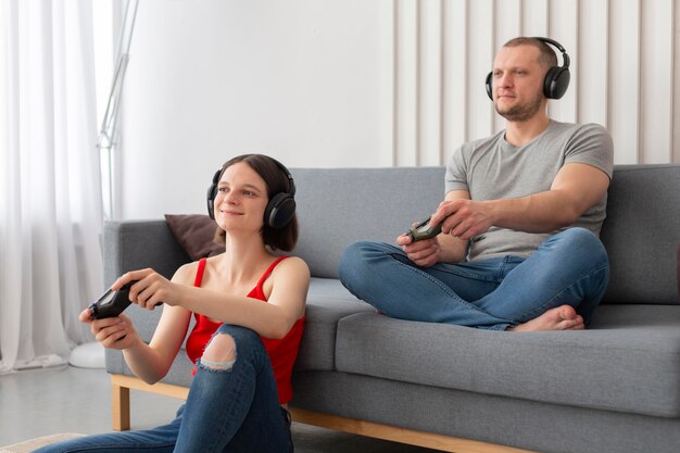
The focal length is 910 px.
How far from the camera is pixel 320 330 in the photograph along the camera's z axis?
2154 mm

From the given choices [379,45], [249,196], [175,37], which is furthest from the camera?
[175,37]

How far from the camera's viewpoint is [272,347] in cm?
204

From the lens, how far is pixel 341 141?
11.6 feet

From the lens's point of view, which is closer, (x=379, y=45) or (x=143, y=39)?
(x=379, y=45)

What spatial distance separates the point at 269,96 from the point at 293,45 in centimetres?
24

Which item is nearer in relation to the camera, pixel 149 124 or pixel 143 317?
pixel 143 317

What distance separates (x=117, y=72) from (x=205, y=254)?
138 centimetres

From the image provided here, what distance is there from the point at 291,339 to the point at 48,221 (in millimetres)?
2043

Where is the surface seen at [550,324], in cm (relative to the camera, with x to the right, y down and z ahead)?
(44, 20, 190)

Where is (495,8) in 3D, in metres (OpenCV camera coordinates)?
(0.51, -0.72, 3.01)

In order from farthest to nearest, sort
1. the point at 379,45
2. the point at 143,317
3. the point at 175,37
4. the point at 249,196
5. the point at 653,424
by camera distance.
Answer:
the point at 175,37 > the point at 379,45 > the point at 143,317 > the point at 249,196 > the point at 653,424

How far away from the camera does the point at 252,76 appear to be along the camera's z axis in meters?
3.83

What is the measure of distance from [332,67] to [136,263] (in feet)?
4.04

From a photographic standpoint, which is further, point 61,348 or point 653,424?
point 61,348

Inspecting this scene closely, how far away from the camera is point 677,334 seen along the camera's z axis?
1.74m

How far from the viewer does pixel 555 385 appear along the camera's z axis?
5.87ft

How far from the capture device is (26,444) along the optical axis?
2.38 m

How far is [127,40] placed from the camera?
4.21 m

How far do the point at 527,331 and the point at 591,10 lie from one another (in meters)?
1.34

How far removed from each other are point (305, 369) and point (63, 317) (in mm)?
2019

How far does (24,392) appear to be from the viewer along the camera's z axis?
3.21m

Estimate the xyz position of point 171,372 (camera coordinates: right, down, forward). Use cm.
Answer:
(-47, 40, 254)
